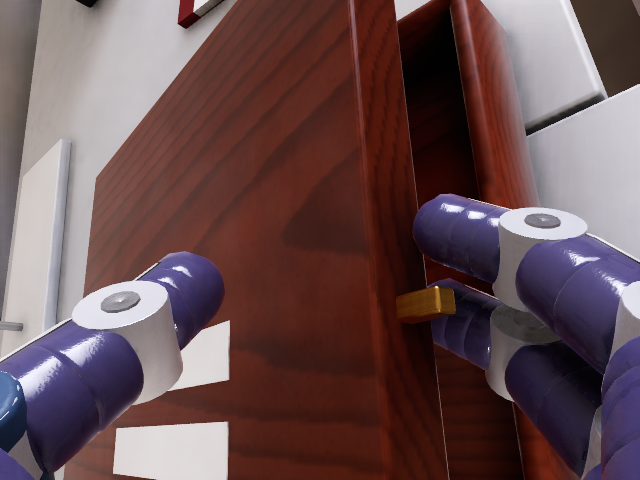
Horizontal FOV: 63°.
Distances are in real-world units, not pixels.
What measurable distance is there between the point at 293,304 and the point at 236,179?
0.058 m

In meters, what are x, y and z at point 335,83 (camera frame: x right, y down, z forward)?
(0.004, -0.042, 0.140)

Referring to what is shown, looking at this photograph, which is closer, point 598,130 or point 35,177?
point 598,130

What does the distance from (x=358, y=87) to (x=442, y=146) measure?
103 millimetres

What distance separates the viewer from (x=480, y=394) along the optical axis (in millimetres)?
191

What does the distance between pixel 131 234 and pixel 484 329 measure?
0.196 meters

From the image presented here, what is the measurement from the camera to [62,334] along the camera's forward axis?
9.5 centimetres

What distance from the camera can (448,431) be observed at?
196 mm

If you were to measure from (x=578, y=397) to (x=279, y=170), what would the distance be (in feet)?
0.324

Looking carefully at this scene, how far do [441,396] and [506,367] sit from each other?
100 millimetres

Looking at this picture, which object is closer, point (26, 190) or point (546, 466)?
point (546, 466)

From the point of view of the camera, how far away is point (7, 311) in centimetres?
53.7

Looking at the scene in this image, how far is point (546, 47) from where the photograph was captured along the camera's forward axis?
0.213 meters

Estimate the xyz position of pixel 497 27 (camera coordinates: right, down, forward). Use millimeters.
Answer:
(74, -89, 218)

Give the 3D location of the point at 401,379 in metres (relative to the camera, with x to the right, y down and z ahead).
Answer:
(0.018, 0.030, 0.112)

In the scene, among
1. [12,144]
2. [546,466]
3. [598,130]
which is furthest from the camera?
[12,144]

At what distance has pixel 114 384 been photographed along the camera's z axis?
0.302ft

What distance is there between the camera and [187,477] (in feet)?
0.549

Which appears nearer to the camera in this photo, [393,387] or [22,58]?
[393,387]

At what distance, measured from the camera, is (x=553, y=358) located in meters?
0.099

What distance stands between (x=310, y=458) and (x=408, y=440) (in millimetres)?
26

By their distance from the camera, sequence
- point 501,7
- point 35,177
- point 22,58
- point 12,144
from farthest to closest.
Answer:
point 22,58 > point 12,144 > point 35,177 > point 501,7

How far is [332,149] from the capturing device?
0.136m
